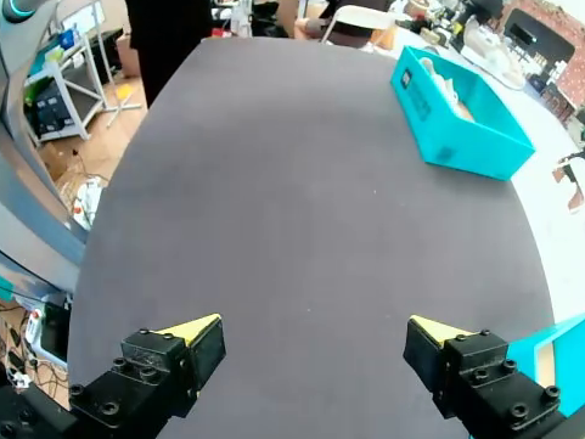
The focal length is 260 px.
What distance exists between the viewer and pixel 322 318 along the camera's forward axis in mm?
326

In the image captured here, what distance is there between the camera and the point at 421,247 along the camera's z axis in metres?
0.39

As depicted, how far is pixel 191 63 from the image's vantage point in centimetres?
63.9

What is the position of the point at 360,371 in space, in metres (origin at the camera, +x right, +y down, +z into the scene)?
(0.087, 0.204, 0.290)

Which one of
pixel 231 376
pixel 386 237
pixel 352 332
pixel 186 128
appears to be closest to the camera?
pixel 231 376

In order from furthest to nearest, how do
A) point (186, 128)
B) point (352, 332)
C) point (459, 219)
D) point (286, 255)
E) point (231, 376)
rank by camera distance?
point (186, 128), point (459, 219), point (286, 255), point (352, 332), point (231, 376)

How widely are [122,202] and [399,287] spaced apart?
489 mm

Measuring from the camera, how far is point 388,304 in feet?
1.12

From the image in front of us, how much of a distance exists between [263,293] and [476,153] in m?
0.53

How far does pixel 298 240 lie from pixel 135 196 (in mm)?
299

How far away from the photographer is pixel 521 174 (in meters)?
0.56

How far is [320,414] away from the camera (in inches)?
10.18

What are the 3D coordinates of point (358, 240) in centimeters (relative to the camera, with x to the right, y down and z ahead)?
(10.2, 3.2, 39.0)

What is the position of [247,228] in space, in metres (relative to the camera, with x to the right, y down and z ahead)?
(-0.068, 0.013, 0.385)

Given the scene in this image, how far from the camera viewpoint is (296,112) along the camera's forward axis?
21.07 inches

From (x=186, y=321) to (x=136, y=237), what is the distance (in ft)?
0.53

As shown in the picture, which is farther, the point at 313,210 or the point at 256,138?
the point at 256,138

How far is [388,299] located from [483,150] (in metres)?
0.40

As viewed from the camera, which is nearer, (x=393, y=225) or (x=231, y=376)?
(x=231, y=376)

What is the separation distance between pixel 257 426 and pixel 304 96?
65.1 cm

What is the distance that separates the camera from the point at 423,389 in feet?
0.90

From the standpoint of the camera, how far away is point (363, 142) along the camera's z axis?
1.659 feet

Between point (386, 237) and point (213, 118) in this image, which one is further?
point (213, 118)
